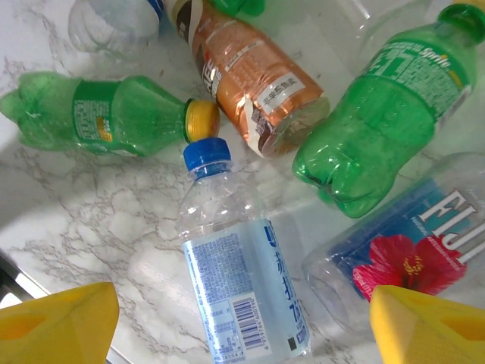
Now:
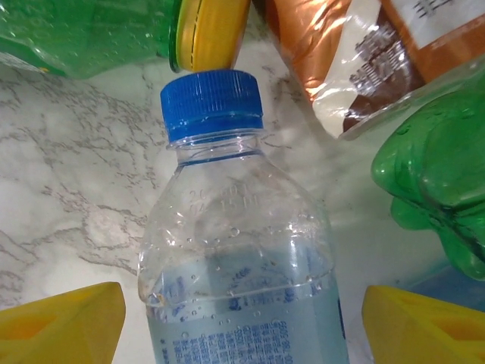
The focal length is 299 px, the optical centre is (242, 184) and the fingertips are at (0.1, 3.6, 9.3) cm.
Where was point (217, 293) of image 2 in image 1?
[208, 225]
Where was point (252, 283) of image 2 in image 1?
[222, 220]
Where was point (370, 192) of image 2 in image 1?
[308, 188]
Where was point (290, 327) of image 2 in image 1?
[239, 235]
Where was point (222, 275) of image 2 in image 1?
[211, 219]
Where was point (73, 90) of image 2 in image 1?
[148, 163]
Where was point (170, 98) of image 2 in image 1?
[187, 153]
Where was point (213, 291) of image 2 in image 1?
[206, 225]
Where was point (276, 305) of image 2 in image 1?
[233, 227]
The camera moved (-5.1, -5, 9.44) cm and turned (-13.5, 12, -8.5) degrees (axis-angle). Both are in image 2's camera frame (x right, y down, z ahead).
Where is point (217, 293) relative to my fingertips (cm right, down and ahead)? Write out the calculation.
Match in image 1: (208, 225)
Lens distortion: small
Without the rotation = (208, 225) rotated by (13.5, -12, 8.5) degrees = (141, 144)
Shift in y = 144 - 293 = -149 px
Pixels from centre = 144 - 184 = -40 px
Depth = (focal length × move down - pixels from centre × move ahead) / shift = (299 × (-5) - (-40) × 9.44) / (-149) = (-1495 - (-377.6)) / (-149) = -1117.4 / (-149) = 7.5 cm
Right of the camera = (x - centre x) × depth / focal length = (217 - 242) × 7.5 / 299 = -0.6 cm
Down from the camera = (y - centre y) × depth / focal length = (293 - 184) × 7.5 / 299 = 2.7 cm
From the fingertips = (right, down, depth) - fingertips = (-0.6, 2.7, 7.5) - (0.1, 3.6, 9.3) = (-0.7, -0.9, -1.8) cm
Between the fingers? maybe
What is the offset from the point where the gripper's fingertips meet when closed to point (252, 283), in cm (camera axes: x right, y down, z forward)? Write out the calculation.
Match in image 1: (222, 220)
Lens distortion: small
Without the rotation = (222, 220) rotated by (13.5, -12, 8.5) degrees = (157, 141)
Shift in y = 141 - 283 = -142 px
Pixels from centre = 141 - 184 = -43 px
Depth = (focal length × move down - pixels from centre × move ahead) / shift = (299 × (-5) - (-43) × 9.44) / (-142) = (-1495 - (-405.92)) / (-142) = -1089.08 / (-142) = 7.7 cm
Right of the camera = (x - centre x) × depth / focal length = (252 - 242) × 7.7 / 299 = 0.3 cm
Down from the camera = (y - centre y) × depth / focal length = (283 - 184) × 7.7 / 299 = 2.5 cm
From the fingertips = (right, down, depth) - fingertips = (0.3, 2.5, 7.7) - (0.1, 3.6, 9.3) = (0.2, -1.1, -1.6) cm
Between the fingers? maybe
